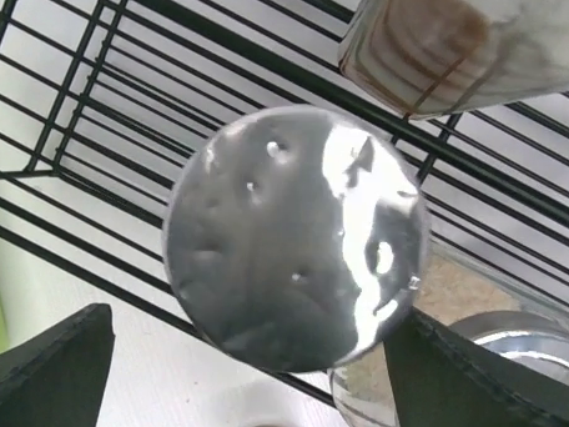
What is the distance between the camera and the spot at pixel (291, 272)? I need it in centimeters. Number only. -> 11.8
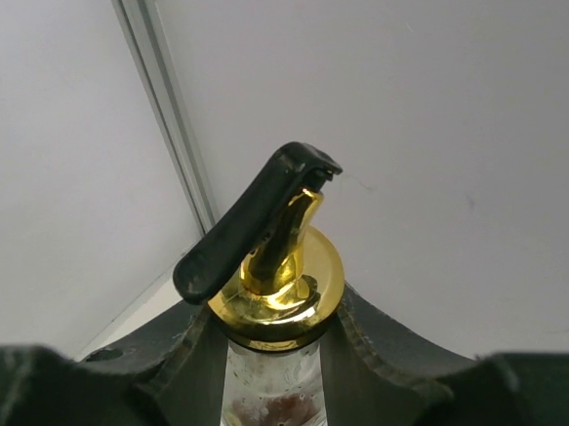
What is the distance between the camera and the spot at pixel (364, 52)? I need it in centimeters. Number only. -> 31.1
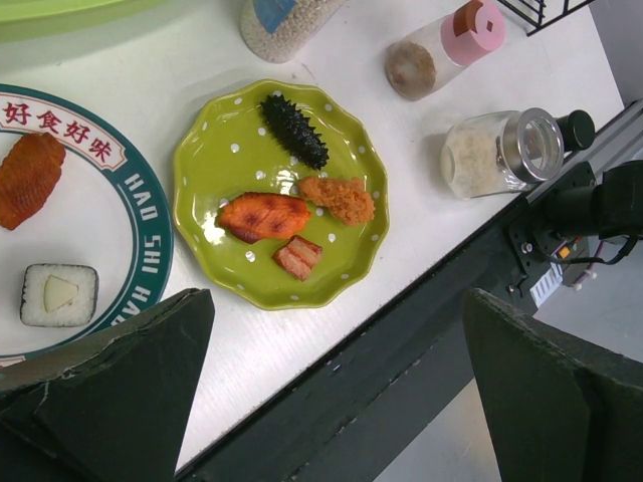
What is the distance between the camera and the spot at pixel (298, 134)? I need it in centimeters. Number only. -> 36.9
